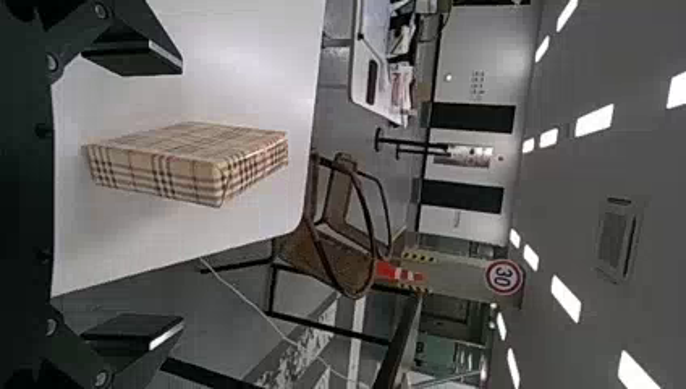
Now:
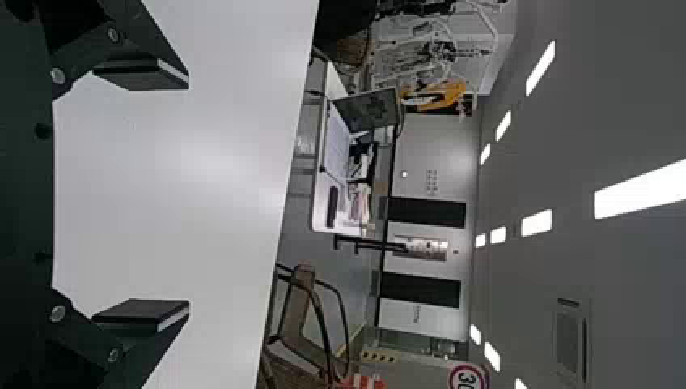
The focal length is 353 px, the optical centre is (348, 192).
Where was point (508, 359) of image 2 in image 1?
[547, 258]
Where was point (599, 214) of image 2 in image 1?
[672, 103]
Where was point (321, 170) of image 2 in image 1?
[359, 38]
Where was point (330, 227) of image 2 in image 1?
[370, 104]
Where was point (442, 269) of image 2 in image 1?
[485, 176]
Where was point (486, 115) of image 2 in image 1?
[547, 4]
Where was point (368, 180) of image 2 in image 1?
[409, 58]
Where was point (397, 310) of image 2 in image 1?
[437, 215]
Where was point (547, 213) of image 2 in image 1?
[608, 109]
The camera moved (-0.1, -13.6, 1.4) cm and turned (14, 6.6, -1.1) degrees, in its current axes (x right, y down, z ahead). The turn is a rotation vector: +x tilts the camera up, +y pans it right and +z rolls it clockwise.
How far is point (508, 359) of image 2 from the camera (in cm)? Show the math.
Match in image 1: (547, 258)
Lens distortion: small
With the camera's turn undone = (547, 258) rotated by (-14, -6.6, 1.1) degrees = (507, 350)
Parallax in y = 350 - 359 = -9 px, too small to triangulate
Estimated depth: about 561.4 cm
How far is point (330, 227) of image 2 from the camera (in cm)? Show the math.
Match in image 1: (370, 104)
Lens distortion: small
With the camera's turn undone = (370, 104) rotated by (-14, -6.6, 1.1) degrees = (330, 192)
Parallax in y = 192 - 227 = -35 px
Pixels from centre = 192 - 192 = 0 px
Depth = (focal length * move down - pixels from centre * move ahead) / parallax = (353 * (-13.6) - 0 * 1.4) / (-35) = (-4800.8 - 0) / (-35) = -4800.8 / (-35) = 137.2 cm
